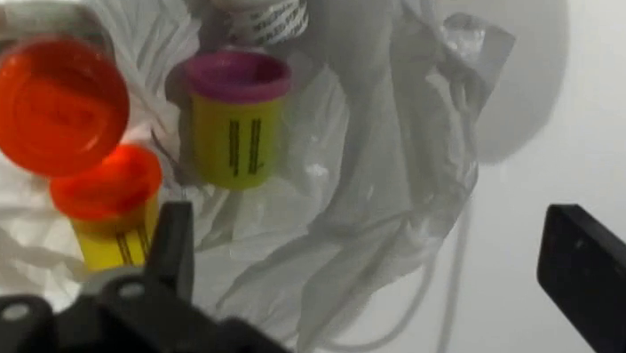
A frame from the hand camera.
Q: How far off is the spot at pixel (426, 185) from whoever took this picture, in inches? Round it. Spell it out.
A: Twelve inches
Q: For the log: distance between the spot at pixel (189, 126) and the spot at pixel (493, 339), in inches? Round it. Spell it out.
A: Twelve inches
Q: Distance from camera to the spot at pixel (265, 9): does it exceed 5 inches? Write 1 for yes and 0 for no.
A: 1
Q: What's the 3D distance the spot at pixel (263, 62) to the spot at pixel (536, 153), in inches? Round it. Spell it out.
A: Nine inches
